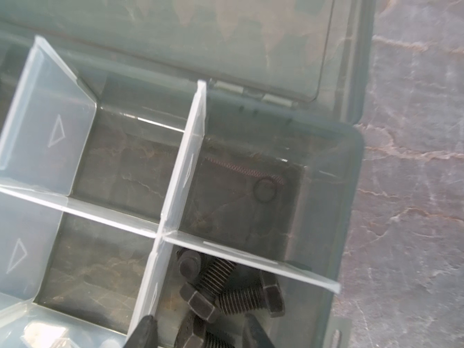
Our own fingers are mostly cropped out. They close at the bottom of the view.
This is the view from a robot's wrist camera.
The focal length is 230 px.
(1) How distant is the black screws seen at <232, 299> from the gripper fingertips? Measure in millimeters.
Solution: 39 mm
